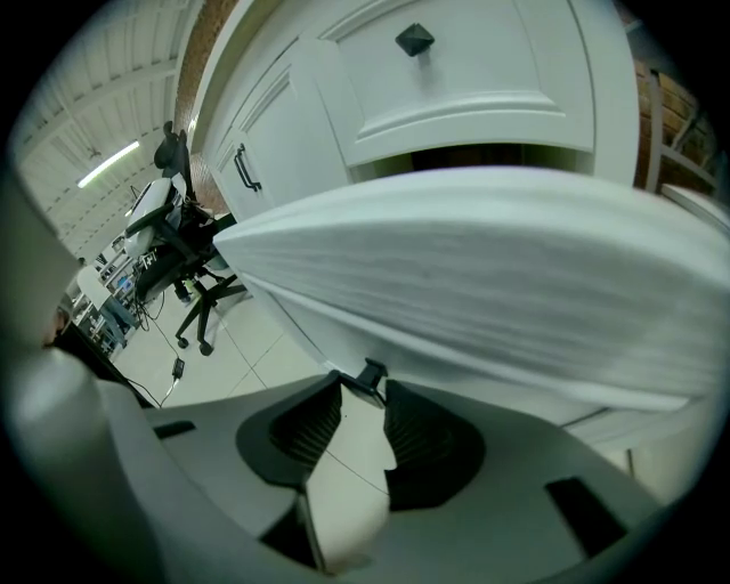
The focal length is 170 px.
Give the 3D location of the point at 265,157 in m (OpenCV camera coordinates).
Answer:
(-0.206, -0.279, 0.275)

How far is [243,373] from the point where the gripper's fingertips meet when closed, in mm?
663

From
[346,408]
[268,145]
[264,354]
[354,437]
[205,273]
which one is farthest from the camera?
[205,273]

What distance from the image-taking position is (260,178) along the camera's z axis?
1.073ft

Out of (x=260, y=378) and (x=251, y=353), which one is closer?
(x=260, y=378)

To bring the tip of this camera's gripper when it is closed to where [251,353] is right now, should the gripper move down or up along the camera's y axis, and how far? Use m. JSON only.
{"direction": "down", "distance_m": 0.193}

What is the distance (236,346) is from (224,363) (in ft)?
0.31

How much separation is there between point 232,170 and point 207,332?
0.92 metres

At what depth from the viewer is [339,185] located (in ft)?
0.80

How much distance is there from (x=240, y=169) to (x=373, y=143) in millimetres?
375

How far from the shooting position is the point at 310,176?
256 millimetres

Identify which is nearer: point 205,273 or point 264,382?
point 264,382

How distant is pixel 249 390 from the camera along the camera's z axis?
474 millimetres

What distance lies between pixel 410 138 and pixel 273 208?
14.45 inches

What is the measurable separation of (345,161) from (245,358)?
2.413 ft

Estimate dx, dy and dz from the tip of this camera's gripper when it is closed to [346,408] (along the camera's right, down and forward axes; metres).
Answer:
(-0.036, 0.227, 0.256)

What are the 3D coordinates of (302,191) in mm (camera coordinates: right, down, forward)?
(-116, -190, 289)

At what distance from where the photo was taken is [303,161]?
0.24m

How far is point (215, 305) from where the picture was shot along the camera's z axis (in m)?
0.85

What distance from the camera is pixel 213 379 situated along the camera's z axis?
537 millimetres

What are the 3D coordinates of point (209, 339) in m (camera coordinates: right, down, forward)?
(-0.856, 0.265, 0.743)

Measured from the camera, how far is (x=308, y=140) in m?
0.21

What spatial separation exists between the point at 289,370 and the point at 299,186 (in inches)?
20.28

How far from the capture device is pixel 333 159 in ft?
0.70

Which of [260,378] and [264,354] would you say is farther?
[264,354]

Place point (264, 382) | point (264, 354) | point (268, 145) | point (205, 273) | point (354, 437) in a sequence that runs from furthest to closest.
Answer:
point (205, 273) > point (264, 354) > point (264, 382) > point (354, 437) > point (268, 145)
